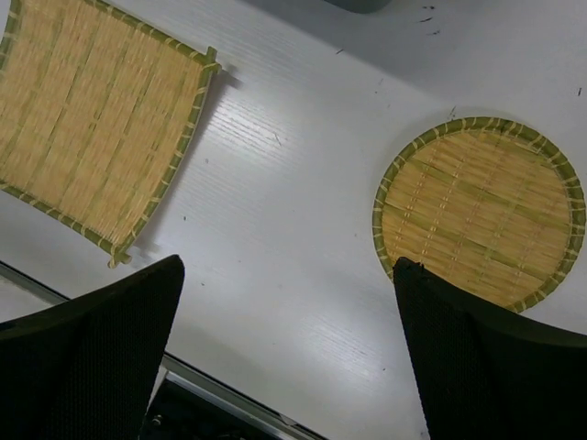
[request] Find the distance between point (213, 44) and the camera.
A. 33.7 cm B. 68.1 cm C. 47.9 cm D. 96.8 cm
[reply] A
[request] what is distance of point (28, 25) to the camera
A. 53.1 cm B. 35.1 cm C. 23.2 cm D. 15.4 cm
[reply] B
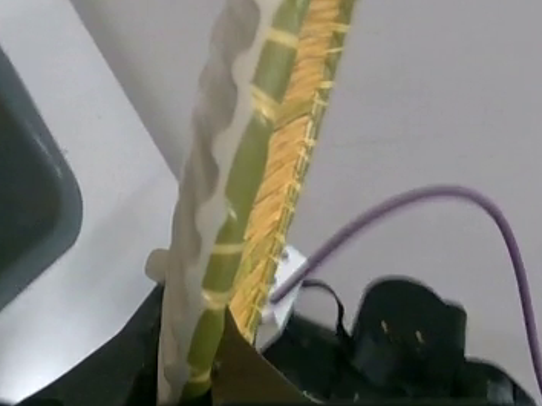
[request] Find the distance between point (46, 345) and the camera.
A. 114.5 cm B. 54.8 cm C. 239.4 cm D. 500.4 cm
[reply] B
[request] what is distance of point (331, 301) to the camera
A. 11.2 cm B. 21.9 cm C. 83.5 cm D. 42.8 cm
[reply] C
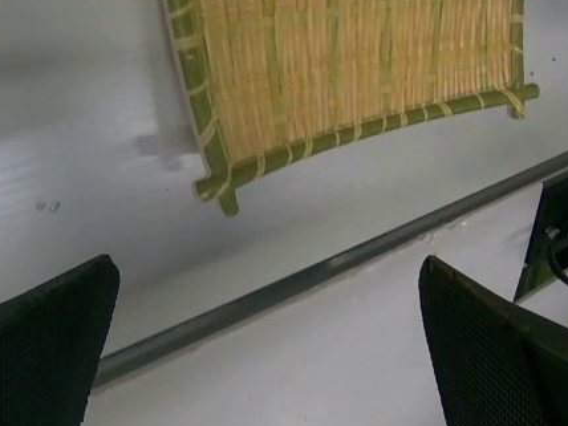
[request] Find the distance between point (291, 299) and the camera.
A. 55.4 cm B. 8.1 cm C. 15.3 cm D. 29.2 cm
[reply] D
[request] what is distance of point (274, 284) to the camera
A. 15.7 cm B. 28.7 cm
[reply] B
